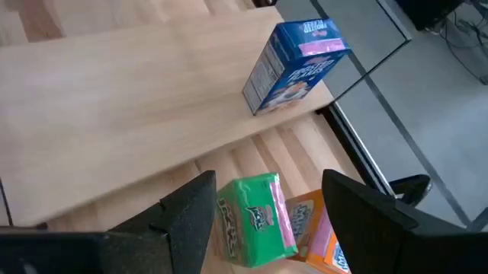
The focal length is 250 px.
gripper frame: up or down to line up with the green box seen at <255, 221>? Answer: For pointing at the green box seen at <255, 221>, the required vertical shift in the gripper frame is down.
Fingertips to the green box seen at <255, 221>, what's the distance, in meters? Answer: It measures 0.103 meters.
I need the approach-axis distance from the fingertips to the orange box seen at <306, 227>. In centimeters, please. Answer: I'd say 9.2 centimeters.
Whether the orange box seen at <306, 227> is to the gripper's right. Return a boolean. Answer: true
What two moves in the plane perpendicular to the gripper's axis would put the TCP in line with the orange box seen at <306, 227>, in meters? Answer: Shift 0.043 meters to the right and 0.105 meters down.
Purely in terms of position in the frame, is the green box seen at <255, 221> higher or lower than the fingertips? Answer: The green box seen at <255, 221> is lower in the frame.
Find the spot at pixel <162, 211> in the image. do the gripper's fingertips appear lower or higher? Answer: The gripper's fingertips are higher in the image.
